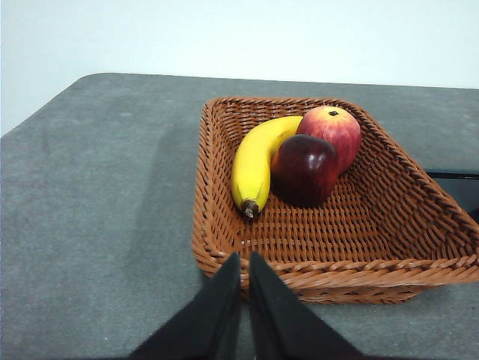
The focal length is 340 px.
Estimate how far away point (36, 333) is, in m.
0.217
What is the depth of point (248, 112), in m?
0.429
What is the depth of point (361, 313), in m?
0.243
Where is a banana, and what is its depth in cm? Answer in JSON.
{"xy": [250, 174], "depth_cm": 30.2}
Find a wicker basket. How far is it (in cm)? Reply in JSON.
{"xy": [390, 238], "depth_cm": 29.2}
